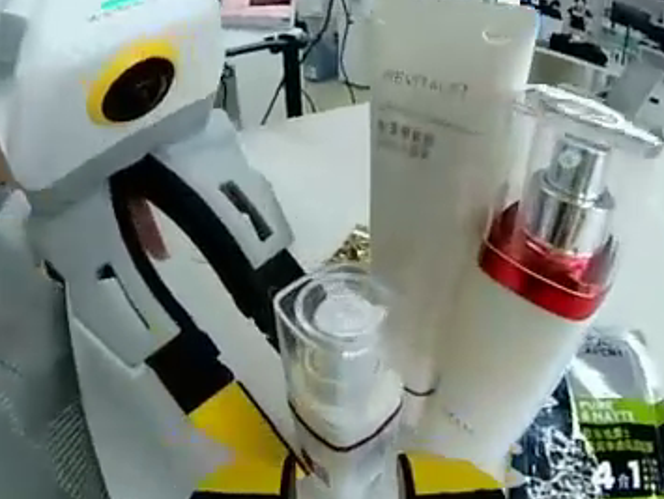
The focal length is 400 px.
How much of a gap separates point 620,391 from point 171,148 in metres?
0.267

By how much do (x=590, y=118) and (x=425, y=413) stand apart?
0.465 ft

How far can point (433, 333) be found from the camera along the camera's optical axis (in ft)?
0.464

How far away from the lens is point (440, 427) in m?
0.150

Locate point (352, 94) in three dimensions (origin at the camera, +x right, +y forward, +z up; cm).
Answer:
(17.2, 334.5, 139.0)

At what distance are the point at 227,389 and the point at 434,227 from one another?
0.279ft

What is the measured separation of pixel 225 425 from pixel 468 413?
8.6cm

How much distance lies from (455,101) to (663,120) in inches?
88.07

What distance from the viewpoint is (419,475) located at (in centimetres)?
8.8

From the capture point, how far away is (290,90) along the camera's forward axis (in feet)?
2.642

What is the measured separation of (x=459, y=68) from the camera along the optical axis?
97 millimetres

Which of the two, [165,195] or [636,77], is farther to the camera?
[636,77]

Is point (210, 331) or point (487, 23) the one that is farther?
point (210, 331)

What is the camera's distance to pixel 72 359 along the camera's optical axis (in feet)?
0.746

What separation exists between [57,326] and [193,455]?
0.173m

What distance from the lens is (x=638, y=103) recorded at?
4.420 ft

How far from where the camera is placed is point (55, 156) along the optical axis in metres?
0.086

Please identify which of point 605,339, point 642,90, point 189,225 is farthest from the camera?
point 642,90

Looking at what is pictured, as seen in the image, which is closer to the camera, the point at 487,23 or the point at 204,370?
the point at 487,23

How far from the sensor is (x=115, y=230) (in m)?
0.120

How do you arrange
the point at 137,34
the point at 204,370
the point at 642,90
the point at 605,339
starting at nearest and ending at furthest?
1. the point at 137,34
2. the point at 204,370
3. the point at 605,339
4. the point at 642,90

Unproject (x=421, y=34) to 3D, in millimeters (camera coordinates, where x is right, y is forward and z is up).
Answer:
(25, 102, 64)

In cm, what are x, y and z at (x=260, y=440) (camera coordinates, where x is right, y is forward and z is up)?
(-2.5, 12.1, -6.4)
